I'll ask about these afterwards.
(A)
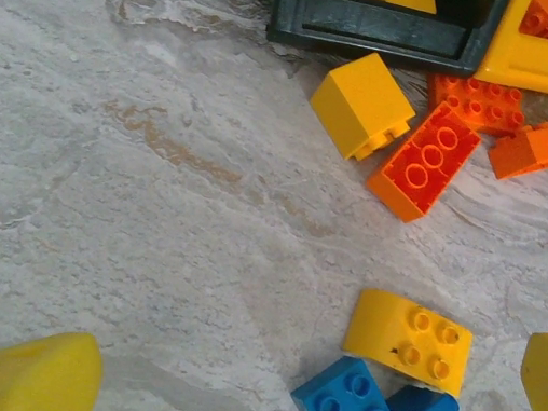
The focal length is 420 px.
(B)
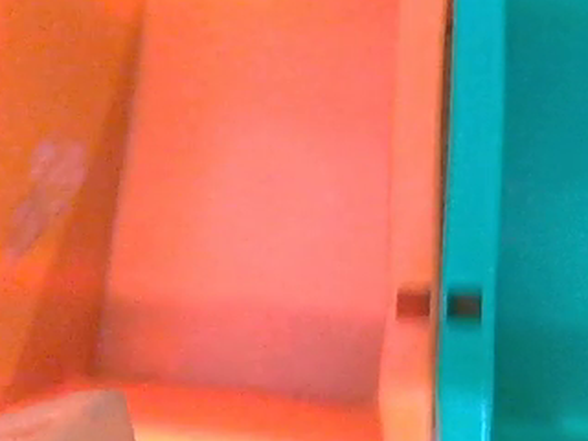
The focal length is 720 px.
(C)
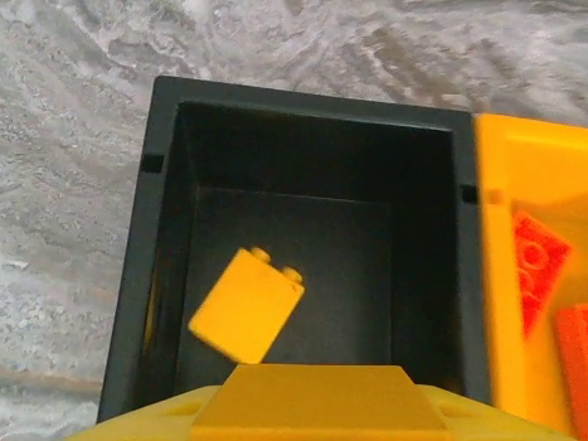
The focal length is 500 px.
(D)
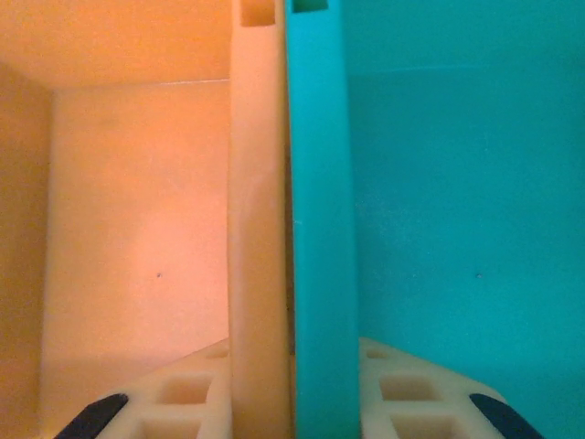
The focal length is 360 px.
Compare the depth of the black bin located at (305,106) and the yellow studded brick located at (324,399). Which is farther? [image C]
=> the black bin
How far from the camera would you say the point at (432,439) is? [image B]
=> 5.7 inches
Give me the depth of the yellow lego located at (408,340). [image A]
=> 7.5 inches
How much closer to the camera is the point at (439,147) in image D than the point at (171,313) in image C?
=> 2.6 inches
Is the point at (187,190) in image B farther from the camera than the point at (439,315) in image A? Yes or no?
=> yes
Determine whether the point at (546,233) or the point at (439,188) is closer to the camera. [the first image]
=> the point at (439,188)
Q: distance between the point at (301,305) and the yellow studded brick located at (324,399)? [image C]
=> 6.7 inches
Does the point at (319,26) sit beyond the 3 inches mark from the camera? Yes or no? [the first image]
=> yes
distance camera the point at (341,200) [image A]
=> 8.7 inches
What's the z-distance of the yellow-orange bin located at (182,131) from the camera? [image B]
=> 9.3 inches
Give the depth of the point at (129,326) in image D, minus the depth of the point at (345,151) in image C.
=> -2.7 inches
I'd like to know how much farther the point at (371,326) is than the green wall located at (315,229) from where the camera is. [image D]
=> 2.8 inches
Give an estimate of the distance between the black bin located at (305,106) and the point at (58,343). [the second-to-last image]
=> 5.9 inches
